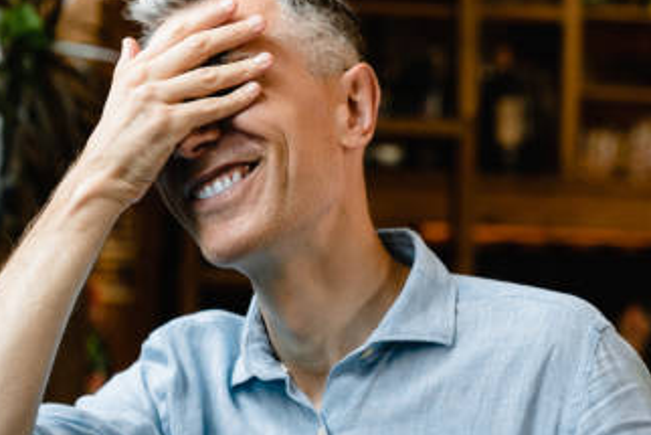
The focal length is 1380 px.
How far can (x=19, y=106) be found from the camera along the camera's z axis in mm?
2610

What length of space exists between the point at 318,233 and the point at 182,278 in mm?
2922

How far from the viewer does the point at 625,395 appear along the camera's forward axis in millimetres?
1268

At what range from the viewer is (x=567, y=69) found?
4568 mm

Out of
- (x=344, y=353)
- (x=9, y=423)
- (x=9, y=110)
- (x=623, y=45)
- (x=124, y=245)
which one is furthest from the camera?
(x=623, y=45)

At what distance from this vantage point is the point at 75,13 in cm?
370

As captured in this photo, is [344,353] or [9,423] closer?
[9,423]

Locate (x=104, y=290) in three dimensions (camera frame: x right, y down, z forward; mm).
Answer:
(-633, 208, 3938)

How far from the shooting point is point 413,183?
443cm

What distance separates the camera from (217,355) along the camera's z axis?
147 centimetres

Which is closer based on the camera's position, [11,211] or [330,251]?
[330,251]

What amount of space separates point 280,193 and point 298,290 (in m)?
0.11

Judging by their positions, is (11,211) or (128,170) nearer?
(128,170)

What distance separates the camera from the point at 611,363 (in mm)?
1296

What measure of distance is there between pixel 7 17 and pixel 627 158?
2.68m

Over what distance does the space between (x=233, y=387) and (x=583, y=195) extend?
3153 mm

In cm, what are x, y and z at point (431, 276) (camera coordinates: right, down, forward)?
(11, 6, 142)

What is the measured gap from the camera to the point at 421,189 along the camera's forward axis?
14.5 feet

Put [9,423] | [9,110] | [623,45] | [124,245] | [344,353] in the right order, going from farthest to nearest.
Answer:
[623,45] → [124,245] → [9,110] → [344,353] → [9,423]

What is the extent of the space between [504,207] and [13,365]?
3332mm

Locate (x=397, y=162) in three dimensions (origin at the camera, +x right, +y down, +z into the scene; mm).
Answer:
(234, -178, 4523)

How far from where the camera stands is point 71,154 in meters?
2.75

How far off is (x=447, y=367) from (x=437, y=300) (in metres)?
0.08
